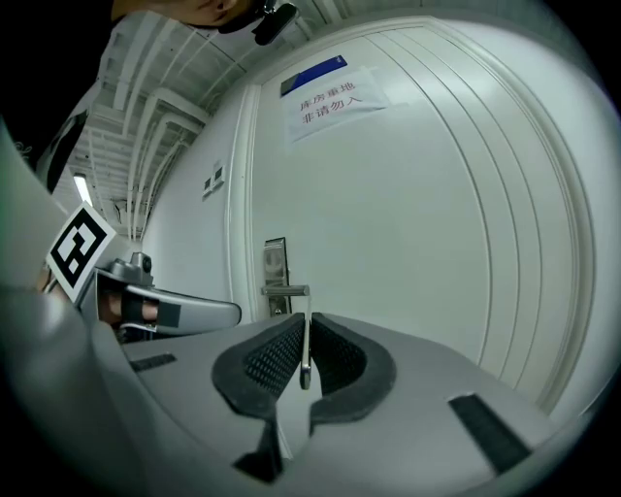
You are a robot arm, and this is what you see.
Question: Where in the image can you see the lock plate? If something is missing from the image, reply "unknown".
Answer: column 276, row 262

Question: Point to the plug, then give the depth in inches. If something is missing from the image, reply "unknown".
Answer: unknown

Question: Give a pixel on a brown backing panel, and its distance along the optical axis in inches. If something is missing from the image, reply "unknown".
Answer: unknown

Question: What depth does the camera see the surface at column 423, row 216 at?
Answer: About 9.1 inches

